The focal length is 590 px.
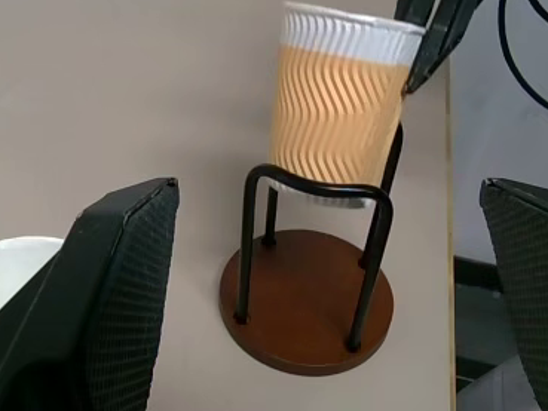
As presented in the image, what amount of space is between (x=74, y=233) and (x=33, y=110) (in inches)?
17.36

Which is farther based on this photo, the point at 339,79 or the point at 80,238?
the point at 339,79

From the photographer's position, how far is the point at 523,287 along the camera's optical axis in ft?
0.29

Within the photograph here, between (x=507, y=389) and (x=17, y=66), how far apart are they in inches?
20.36

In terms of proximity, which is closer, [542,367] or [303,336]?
[542,367]

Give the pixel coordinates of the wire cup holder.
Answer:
[308, 273]

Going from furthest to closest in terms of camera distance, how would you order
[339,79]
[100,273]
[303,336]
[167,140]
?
[167,140] → [303,336] → [339,79] → [100,273]

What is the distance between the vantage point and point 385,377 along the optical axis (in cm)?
32.1

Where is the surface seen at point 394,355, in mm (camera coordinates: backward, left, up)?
(-331, -66, -82)

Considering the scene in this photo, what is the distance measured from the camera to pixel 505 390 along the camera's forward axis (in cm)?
51.0

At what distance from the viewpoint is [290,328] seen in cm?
32.8

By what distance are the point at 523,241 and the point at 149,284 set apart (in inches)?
2.19

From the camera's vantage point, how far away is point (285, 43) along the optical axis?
0.860ft

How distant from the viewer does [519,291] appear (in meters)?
0.09

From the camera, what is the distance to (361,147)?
269mm

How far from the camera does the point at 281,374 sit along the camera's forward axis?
318mm

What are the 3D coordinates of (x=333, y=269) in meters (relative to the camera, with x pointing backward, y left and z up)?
(-0.362, -0.036, -0.038)

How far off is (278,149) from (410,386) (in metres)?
0.15
